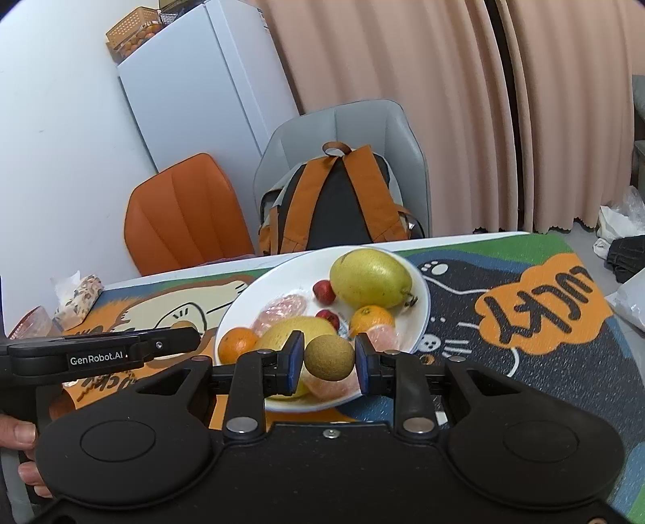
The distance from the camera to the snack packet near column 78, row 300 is 496 millimetres.
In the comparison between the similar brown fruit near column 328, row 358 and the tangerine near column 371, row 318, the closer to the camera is the similar brown fruit.
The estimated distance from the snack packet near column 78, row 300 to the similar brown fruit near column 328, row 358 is 680 millimetres.
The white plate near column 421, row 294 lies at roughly 247 millimetres from the camera.
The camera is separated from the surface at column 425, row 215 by 622 millimetres.
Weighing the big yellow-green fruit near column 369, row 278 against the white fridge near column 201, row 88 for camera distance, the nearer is the big yellow-green fruit.
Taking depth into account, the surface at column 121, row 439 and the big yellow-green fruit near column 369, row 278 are 224 millimetres apart.
